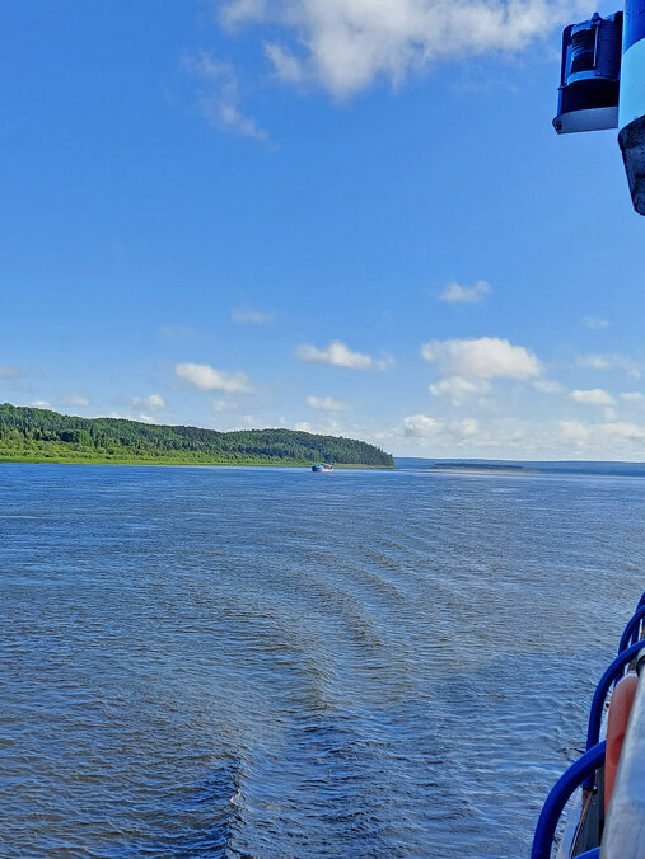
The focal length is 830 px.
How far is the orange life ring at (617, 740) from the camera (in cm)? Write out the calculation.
Edges: (636, 673), (604, 811)
Real size ≈ 24.4 cm
Size in the image = √((636 - 604)² + (811 - 673)²) = 142 px
Depth = focal length · real size / size in the image = 830 · 24.4 / 142 = 142.6 cm
